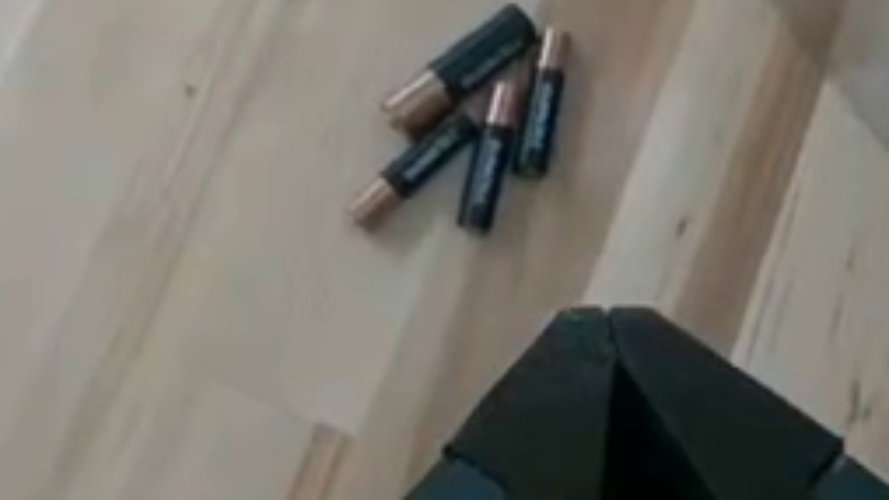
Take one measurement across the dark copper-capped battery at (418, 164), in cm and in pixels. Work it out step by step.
True size ≈ 4.5 cm
Opposite edges: (358, 225), (467, 116)
Apparent size = √((467 - 358)² + (225 - 116)²) = 154 px
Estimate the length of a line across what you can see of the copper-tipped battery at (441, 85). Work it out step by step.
True size ≈ 5.1 cm
Opposite edges: (392, 124), (527, 19)
Apparent size = √((527 - 392)² + (124 - 19)²) = 171 px
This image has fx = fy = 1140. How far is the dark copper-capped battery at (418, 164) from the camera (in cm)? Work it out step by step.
Distance from the camera = focal length · true size / apparent size = 1140 · 4.5 / 154 = 33.3 cm
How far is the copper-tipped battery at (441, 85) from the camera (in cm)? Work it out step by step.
Distance from the camera = focal length · true size / apparent size = 1140 · 5.1 / 171 = 34.0 cm
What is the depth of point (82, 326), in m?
0.318
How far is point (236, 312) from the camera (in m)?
0.321
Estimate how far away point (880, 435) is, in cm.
32.2
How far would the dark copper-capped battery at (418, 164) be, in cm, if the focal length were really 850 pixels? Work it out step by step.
Distance from the camera = focal length · true size / apparent size = 850 · 4.5 / 154 = 24.8 cm
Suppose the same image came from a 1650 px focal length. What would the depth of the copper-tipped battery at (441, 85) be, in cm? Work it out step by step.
Distance from the camera = focal length · true size / apparent size = 1650 · 5.1 / 171 = 49.2 cm
